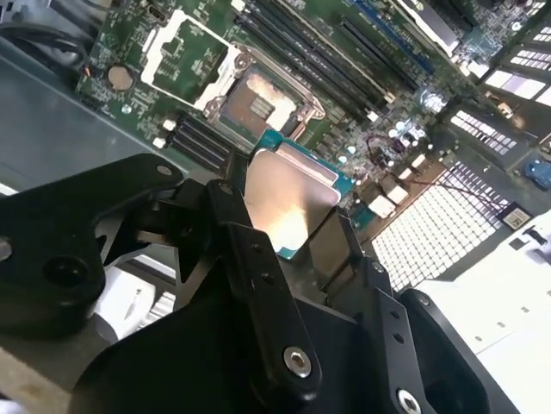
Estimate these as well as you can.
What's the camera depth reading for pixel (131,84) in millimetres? 299
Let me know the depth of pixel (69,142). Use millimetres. 314
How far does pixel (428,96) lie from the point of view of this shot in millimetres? 310
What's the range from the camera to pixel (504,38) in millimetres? 285
